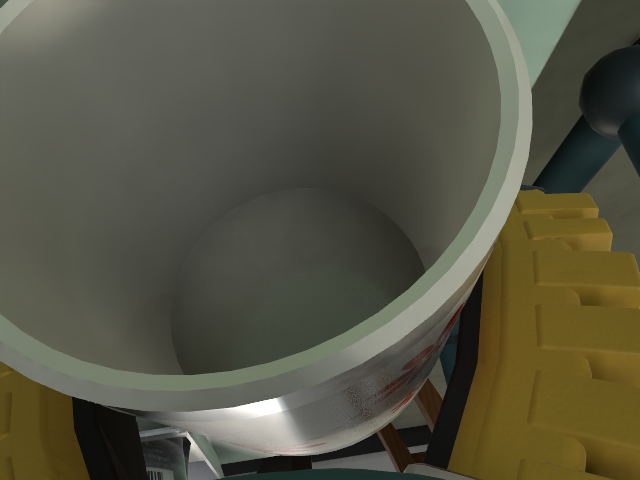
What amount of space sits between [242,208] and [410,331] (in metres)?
0.105

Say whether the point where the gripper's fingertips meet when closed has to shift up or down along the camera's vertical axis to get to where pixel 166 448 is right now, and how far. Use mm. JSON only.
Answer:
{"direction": "down", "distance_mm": 110}

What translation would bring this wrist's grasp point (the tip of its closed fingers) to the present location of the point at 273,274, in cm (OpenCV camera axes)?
(-0.5, -0.5, 2.8)

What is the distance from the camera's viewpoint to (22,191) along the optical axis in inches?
3.45

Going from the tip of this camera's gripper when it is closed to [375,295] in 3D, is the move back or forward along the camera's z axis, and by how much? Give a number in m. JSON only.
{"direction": "forward", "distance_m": 0.022}

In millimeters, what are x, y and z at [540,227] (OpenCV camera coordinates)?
(38, -2, 96)

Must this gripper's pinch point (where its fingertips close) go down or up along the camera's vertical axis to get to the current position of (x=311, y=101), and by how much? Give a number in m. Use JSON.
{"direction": "up", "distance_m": 0.044}

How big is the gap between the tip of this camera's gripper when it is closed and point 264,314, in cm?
2.5

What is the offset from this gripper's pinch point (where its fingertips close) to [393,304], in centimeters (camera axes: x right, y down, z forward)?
(1.4, -0.7, -6.1)

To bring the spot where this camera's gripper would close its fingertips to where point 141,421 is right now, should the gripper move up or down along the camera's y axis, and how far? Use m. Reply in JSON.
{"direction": "down", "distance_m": 0.095}

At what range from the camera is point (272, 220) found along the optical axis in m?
0.152

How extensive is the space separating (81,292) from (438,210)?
0.070m

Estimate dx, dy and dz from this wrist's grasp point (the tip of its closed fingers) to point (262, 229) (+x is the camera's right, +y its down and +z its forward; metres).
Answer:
(-0.009, -0.016, 0.034)

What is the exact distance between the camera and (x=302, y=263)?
0.145 m

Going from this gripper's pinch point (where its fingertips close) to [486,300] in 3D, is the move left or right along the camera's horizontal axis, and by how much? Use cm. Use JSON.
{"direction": "right", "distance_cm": 3.2}

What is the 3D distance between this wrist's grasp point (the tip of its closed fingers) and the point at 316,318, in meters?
0.023

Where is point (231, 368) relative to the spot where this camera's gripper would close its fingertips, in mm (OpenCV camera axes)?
(-15, 18, 18)

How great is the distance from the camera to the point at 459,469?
0.062 meters

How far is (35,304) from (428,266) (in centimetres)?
8.8

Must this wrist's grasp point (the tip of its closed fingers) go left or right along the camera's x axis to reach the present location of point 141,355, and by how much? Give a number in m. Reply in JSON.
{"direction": "left", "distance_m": 0.029}
